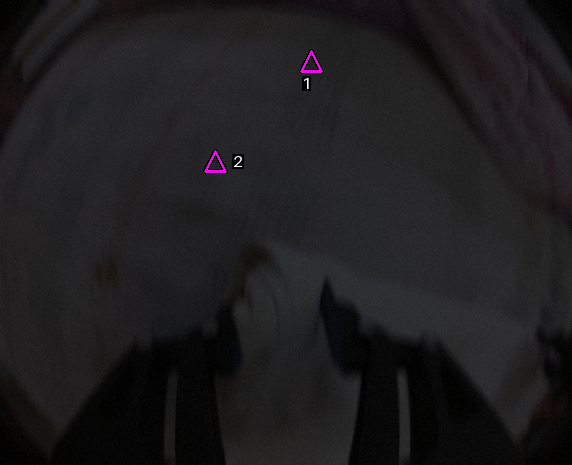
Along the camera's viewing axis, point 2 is 19.0 centimetres out.
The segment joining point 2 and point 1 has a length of 18.1 centimetres.
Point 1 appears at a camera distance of 21.6 centimetres.
